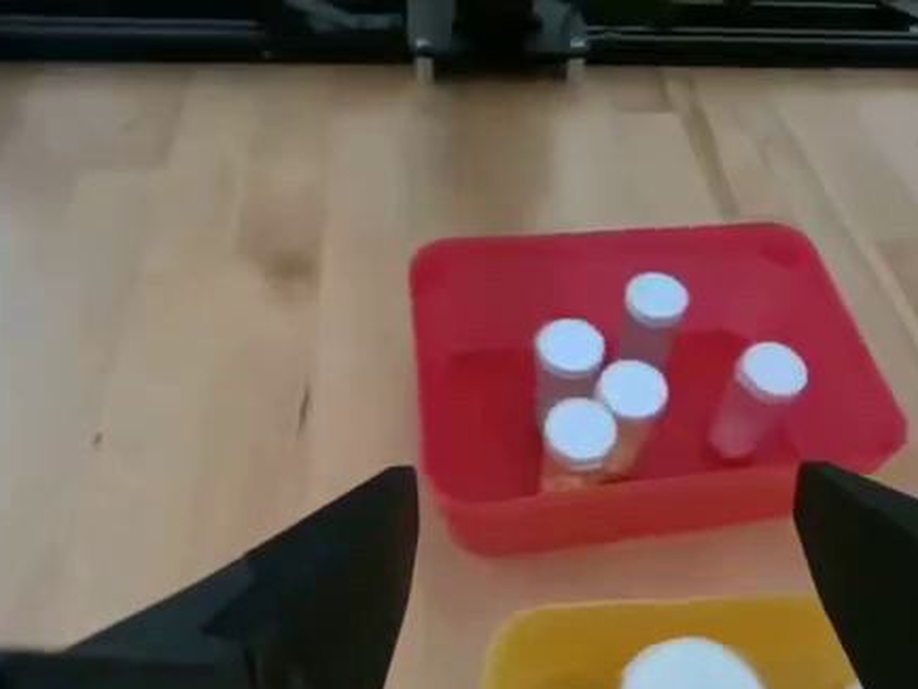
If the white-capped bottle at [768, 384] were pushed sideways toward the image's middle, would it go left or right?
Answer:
Left
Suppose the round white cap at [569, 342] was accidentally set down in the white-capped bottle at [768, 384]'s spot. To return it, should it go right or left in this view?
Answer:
Left
